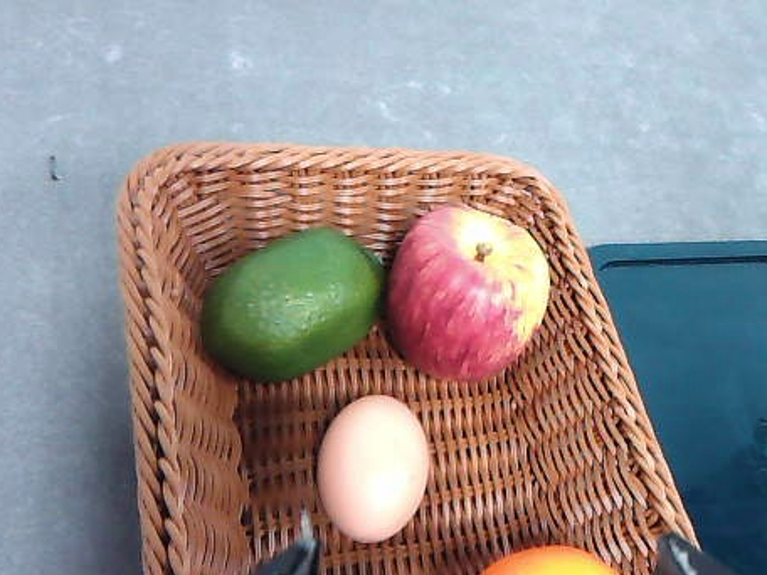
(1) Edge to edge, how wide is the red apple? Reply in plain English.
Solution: It measures about 6.8 centimetres.
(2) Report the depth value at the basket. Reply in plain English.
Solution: Somewhere near 26.8 centimetres.
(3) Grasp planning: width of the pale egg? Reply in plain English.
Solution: 4.4 centimetres wide.
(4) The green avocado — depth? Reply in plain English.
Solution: Somewhere near 30.2 centimetres.
